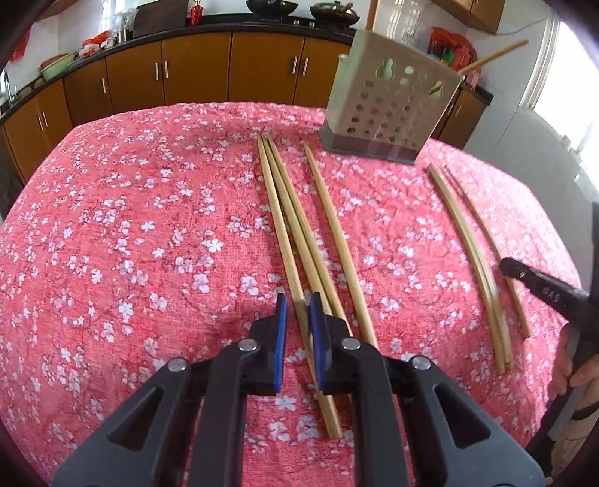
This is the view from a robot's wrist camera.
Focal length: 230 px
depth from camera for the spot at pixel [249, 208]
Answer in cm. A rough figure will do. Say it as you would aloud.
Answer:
seventeen centimetres
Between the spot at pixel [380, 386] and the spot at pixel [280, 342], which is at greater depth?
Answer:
the spot at pixel [280, 342]
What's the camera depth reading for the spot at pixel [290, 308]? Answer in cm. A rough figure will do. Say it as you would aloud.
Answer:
thirteen centimetres
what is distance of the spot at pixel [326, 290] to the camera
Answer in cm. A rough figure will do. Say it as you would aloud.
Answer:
fourteen centimetres
